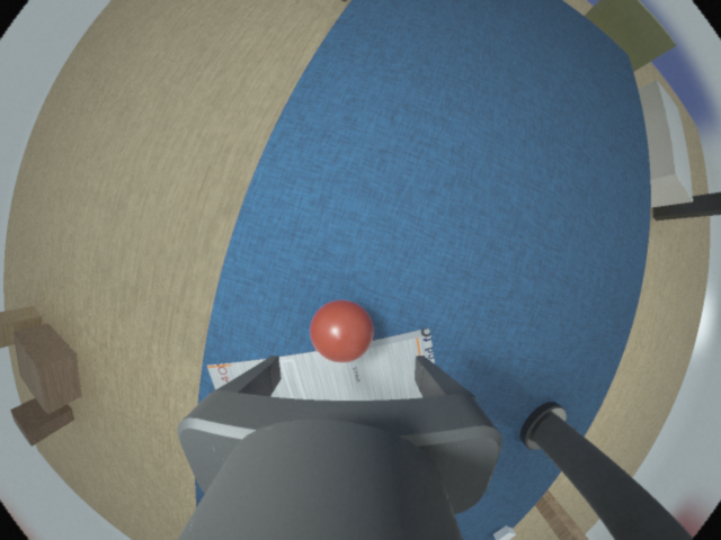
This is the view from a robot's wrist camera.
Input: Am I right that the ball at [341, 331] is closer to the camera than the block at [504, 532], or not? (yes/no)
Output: Yes
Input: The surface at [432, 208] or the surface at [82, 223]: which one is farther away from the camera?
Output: The surface at [82, 223]
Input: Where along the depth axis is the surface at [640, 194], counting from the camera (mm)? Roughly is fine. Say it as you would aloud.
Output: Three hundred thirteen millimetres
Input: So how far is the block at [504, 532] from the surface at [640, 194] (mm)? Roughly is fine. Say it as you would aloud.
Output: Eight hundred millimetres
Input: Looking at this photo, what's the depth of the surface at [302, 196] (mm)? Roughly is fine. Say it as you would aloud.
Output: Three hundred millimetres
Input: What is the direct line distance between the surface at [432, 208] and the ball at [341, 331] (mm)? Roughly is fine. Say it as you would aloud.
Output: One hundred seventy-seven millimetres
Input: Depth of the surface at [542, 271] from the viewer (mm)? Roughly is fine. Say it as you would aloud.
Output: Three hundred twelve millimetres
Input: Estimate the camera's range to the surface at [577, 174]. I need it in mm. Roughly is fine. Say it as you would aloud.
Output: Three hundred seven millimetres
